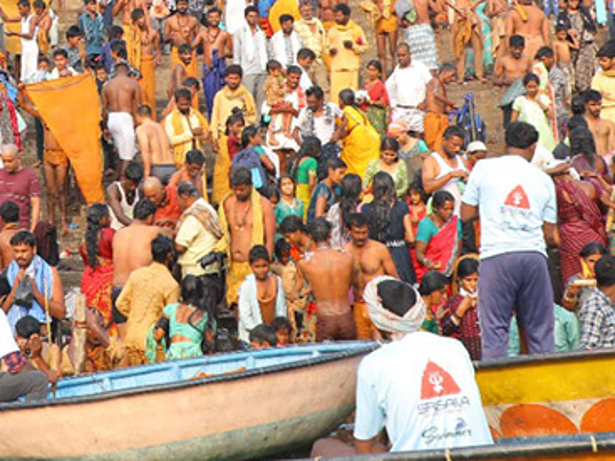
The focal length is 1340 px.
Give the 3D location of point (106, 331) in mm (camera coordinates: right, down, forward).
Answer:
(-1698, 857, 11340)

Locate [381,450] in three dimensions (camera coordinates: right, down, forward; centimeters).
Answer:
(29, 89, 573)

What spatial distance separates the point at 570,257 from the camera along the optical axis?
442 inches

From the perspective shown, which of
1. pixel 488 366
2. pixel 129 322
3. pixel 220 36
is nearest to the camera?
pixel 488 366

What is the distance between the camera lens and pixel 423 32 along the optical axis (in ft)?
53.6

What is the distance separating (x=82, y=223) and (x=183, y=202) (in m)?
2.50

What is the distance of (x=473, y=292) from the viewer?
1033 centimetres

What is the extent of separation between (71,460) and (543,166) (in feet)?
17.1

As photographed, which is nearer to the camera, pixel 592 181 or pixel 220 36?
pixel 592 181

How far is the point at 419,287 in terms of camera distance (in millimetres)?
11161

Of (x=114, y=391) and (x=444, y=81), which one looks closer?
(x=114, y=391)

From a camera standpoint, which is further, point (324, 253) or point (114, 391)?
point (324, 253)

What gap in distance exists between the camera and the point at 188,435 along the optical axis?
8.47 m

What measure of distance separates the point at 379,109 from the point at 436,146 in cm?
67

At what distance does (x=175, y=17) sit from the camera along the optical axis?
55.4 ft

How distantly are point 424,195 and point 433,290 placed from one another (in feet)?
7.36

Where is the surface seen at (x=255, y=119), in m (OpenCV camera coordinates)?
(-0.55, -1.18, 14.38)

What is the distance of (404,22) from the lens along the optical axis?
56.4 ft

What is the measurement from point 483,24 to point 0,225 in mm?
8409

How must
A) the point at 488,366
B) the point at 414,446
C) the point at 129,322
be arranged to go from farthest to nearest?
1. the point at 129,322
2. the point at 488,366
3. the point at 414,446

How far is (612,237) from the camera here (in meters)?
12.0

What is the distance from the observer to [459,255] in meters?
11.6

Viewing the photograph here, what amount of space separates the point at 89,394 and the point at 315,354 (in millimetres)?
1667
